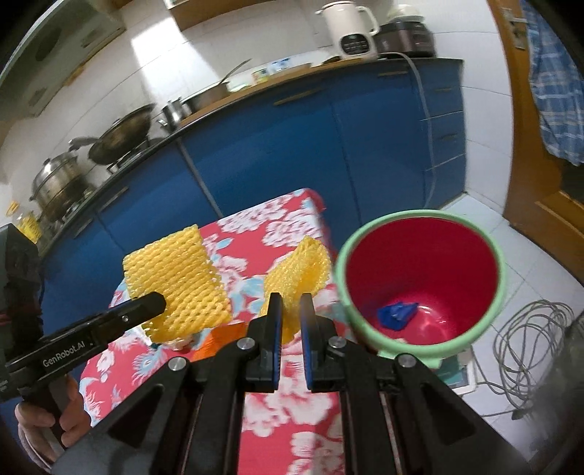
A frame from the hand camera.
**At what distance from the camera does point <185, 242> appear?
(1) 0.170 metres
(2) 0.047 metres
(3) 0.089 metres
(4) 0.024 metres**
1

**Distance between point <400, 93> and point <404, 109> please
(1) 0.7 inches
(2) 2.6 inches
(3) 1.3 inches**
2

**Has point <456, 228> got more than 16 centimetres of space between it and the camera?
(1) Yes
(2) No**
1

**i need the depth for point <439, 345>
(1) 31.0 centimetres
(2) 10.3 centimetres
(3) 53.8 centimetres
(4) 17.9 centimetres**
4

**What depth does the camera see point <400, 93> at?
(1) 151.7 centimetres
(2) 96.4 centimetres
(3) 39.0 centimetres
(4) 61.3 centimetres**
4

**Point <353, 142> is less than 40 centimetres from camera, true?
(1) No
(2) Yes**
1

